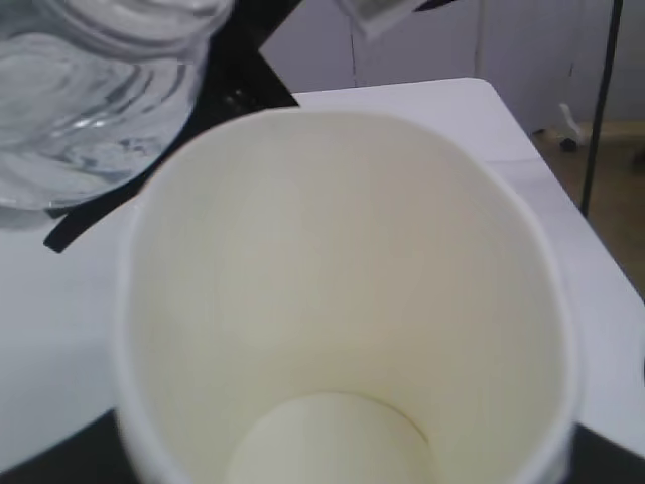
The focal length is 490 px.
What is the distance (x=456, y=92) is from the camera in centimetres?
54.3

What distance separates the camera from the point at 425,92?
0.55 metres

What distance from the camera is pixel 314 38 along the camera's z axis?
1.50 meters

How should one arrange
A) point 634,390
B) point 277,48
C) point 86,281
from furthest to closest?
point 277,48 > point 86,281 > point 634,390

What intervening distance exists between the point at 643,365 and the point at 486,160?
0.697 ft

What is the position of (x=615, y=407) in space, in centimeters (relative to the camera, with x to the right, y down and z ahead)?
(12.5, 7.8, 21.4)

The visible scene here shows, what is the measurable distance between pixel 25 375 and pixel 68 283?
0.07 m

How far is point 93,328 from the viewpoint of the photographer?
0.28m

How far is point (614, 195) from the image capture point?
1.56 m

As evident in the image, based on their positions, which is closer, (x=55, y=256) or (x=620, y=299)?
(x=620, y=299)

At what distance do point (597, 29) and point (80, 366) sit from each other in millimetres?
1809

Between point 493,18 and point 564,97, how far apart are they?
1.372 feet

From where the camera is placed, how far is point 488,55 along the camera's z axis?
5.260 ft

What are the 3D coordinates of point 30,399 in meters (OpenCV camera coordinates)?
(-0.144, 0.086, 0.246)

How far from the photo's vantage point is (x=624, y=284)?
0.900 feet

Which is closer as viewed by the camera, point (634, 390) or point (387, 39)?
point (634, 390)

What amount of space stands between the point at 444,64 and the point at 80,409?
1571 mm

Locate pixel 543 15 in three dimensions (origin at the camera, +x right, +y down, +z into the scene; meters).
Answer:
(0.685, -0.650, 1.551)

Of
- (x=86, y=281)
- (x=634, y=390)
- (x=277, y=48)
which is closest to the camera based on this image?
(x=634, y=390)

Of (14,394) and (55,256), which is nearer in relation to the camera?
(14,394)

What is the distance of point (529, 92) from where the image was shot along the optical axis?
1707 millimetres

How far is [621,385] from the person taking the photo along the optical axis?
0.22m

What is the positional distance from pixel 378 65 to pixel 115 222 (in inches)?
52.34
